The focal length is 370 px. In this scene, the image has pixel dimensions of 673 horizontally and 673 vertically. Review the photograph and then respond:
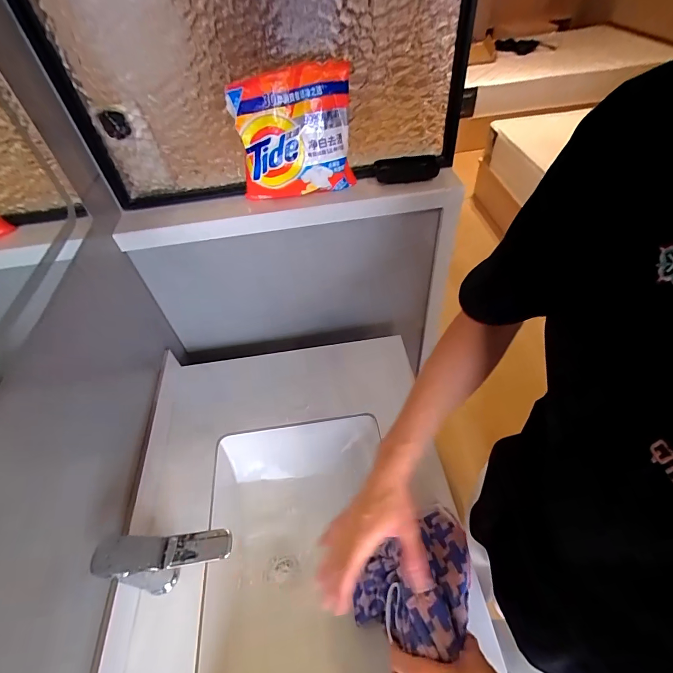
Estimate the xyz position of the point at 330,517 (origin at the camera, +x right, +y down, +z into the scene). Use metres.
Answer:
(-0.012, 0.349, 0.722)

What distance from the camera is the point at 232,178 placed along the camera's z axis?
664 mm

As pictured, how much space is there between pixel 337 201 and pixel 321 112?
13.3cm

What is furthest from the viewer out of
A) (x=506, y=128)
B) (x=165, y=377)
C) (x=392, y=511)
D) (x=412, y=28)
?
(x=506, y=128)

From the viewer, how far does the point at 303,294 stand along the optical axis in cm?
77.2

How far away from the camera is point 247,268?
705 millimetres

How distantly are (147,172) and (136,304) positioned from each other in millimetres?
238

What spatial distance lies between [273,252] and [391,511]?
1.541 feet

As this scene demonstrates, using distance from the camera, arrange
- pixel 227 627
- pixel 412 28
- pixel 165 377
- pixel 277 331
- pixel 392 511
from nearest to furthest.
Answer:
pixel 392 511
pixel 412 28
pixel 227 627
pixel 165 377
pixel 277 331

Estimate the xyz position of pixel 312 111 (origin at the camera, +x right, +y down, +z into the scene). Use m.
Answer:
(-0.037, -0.339, 0.566)

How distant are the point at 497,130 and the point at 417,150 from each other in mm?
1819

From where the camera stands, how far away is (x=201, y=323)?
77.7 centimetres

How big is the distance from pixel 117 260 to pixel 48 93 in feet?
0.80

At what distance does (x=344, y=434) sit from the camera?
2.328 feet

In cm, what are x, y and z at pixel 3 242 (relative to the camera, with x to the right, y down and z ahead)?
(-57.2, -16.2, 64.3)

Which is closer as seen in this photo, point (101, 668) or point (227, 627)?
point (101, 668)

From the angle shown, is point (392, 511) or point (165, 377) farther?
point (165, 377)

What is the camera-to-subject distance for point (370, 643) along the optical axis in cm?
56.8

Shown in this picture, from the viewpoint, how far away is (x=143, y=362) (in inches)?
30.34

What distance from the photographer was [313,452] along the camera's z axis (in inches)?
27.62

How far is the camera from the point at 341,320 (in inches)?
33.33

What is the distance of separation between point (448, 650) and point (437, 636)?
0.054 feet

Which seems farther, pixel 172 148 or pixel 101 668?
pixel 172 148
